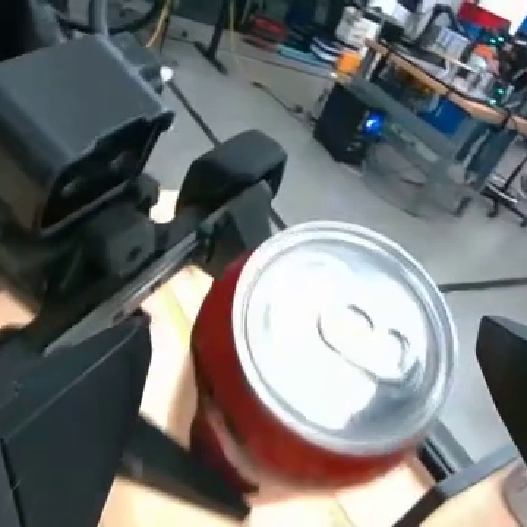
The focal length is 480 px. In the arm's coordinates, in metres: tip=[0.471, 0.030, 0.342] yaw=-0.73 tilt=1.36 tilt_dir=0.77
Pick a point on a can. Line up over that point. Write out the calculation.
Can: pixel (327, 344)
Going straight down, the gripper lands at: (325, 339)
Gap right in the image ≈ -0.002 m
Gap up in the image ≈ -0.007 m
Image right, in the arm's axes = (cos(yaw), sin(yaw)) = (cos(-0.73), sin(-0.73)) = (0.745, -0.667)
Image up, in the arm's axes = (-sin(yaw), cos(yaw)) = (0.667, 0.745)
Move = gap right × image right + gap up × image up = -0.002 × (0.745, -0.667) + (-0.007) × (0.667, 0.745) = (-0.006, -0.004) m
Target = tip + move = (0.471, 0.030) + (-0.006, -0.004) = (0.465, 0.026) m
Length of the move = √((-0.006)² + (-0.004)²) = 0.007 m
Lined up before moving (within 0.02 m)? 0.007 < 0.02, so yes
